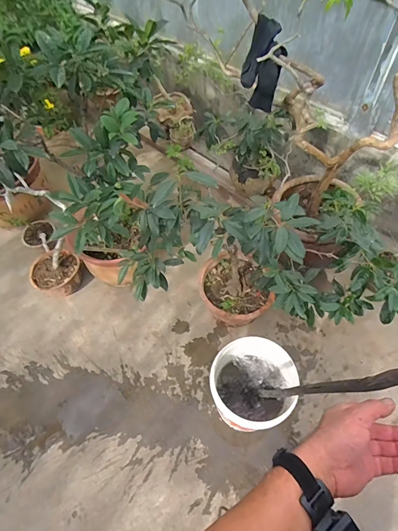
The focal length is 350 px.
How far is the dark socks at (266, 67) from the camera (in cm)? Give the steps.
Edges: (277, 21), (251, 107)
Physical size ≈ 23.8 cm
Size in pixels = sqrt((277 - 251)^2 + (107 - 21)^2) = 90 px
Distance from the camera = focal length * physical size / size in pixels = 350 * 23.8 / 90 = 92.6 cm
